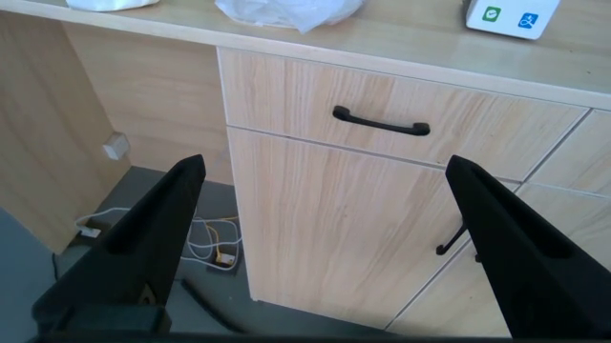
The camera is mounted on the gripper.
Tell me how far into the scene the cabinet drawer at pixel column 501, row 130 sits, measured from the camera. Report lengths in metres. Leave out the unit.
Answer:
0.377
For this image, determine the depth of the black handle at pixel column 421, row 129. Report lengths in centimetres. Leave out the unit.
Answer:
38.6
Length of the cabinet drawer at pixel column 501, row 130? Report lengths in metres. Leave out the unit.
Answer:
0.414
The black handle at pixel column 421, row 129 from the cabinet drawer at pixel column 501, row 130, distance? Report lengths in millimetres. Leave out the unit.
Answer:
94
